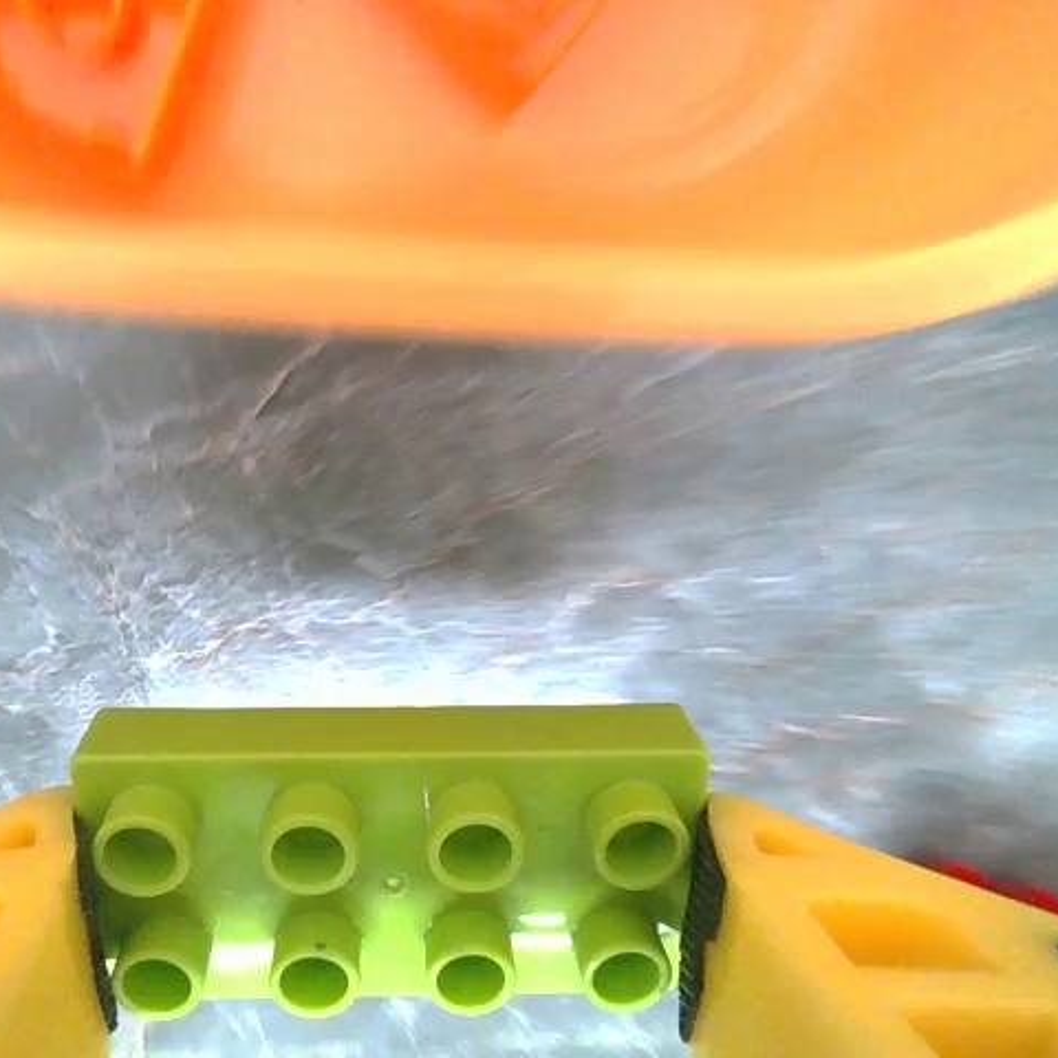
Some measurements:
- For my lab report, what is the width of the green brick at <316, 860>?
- Approximately 3.0 centimeters
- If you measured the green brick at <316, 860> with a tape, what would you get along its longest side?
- Approximately 5.5 centimeters
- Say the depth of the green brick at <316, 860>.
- Approximately 8.3 centimeters
